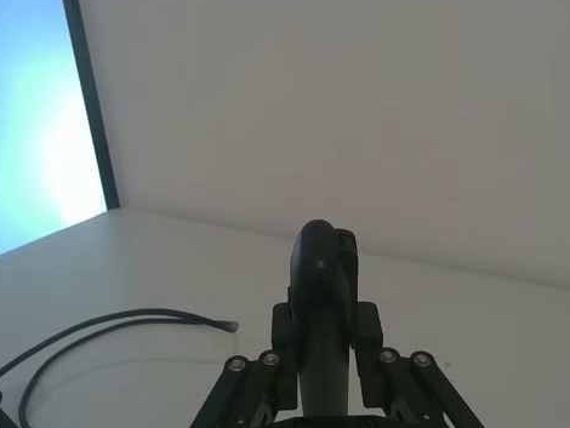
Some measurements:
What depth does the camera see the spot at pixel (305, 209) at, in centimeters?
69.6 cm
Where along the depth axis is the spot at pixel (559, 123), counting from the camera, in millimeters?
488 mm
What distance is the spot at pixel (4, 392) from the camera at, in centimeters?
41.6 cm
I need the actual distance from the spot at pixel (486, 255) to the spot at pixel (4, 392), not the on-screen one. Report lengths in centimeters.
52.9 cm
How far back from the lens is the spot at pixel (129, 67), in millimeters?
775 mm
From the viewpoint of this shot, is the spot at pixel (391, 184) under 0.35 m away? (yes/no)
no
